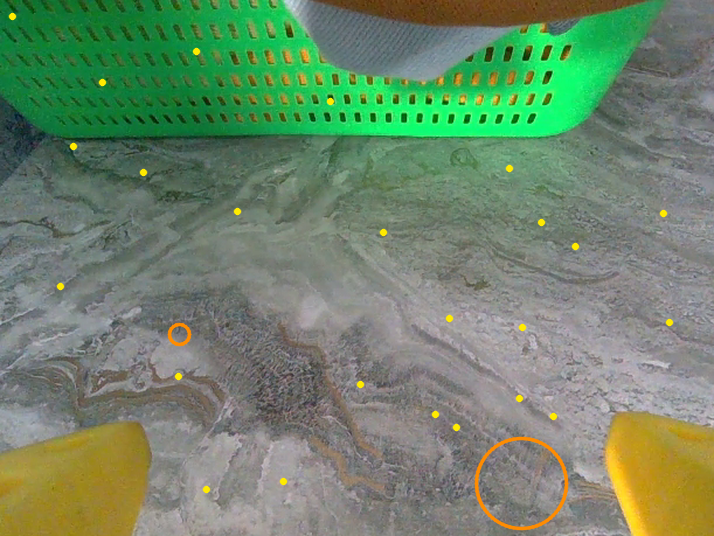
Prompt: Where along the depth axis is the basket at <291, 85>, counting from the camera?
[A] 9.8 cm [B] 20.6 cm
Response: [B] 20.6 cm

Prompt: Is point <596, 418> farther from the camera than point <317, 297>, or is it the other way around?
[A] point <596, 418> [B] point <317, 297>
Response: [B] point <317, 297>

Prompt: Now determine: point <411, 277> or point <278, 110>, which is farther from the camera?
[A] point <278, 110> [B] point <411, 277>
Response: [A] point <278, 110>

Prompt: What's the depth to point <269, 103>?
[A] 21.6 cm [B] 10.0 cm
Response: [A] 21.6 cm

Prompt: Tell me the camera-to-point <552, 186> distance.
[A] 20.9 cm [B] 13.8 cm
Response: [A] 20.9 cm

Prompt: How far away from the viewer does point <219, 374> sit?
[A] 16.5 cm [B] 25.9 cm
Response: [A] 16.5 cm

